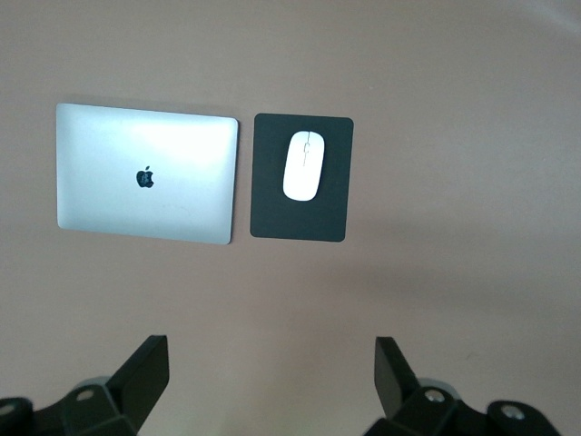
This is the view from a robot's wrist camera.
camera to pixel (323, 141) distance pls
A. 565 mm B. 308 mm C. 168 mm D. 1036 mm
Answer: A
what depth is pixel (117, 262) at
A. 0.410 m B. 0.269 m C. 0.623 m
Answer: C
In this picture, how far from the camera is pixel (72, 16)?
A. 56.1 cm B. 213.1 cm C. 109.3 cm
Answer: A
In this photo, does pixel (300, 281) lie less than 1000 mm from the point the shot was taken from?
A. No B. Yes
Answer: B
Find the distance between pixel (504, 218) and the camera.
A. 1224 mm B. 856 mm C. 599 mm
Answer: C
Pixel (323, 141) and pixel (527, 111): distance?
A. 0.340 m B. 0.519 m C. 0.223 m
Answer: A
